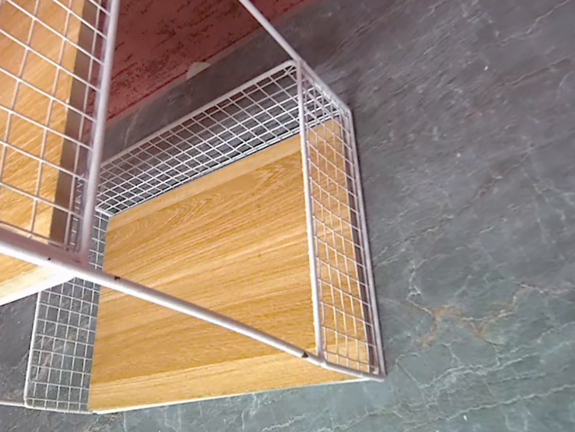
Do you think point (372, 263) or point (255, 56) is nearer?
point (372, 263)

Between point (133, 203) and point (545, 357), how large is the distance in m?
0.394

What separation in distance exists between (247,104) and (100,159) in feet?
1.069

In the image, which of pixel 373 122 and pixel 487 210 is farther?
pixel 373 122

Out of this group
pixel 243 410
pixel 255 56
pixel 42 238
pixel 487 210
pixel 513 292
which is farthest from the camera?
pixel 255 56

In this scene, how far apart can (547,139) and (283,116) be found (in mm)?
206

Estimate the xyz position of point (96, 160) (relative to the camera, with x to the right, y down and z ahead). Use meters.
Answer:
(-0.070, -0.019, 0.179)

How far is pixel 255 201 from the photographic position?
17.54 inches

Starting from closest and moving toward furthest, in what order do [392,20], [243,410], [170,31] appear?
[243,410]
[392,20]
[170,31]

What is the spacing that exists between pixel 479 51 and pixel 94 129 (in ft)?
0.987

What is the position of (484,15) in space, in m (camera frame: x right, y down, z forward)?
(0.140, -0.138, 0.393)

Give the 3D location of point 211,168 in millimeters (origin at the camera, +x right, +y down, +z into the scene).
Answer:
(-77, -44, 492)

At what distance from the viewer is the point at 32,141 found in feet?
0.610

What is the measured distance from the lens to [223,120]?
504 mm

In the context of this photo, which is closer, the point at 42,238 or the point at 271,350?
the point at 42,238

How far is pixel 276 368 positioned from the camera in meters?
0.382

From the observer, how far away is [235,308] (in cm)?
42.1

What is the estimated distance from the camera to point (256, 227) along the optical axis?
1.424ft

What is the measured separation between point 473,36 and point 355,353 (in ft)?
0.756

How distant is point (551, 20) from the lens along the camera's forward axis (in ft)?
1.199

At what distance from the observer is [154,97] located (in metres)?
0.616

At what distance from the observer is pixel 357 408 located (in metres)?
0.356

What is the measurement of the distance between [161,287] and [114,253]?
0.089 m
